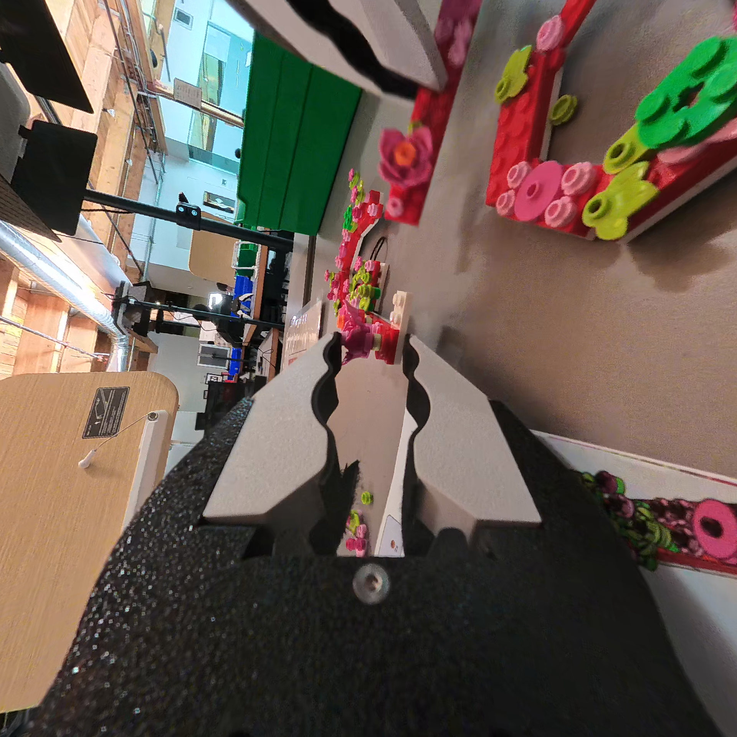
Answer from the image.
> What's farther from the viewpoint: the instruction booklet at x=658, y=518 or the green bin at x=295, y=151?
It's the green bin.
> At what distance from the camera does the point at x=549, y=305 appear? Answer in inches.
Approximately 3.9 in.
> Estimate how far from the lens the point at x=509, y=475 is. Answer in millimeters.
I'd say 72 mm.
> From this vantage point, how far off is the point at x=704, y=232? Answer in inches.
The depth is 2.7 in.
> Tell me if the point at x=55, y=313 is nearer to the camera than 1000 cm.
yes
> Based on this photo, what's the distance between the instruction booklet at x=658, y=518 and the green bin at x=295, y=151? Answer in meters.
About 0.403 m, straight-line.
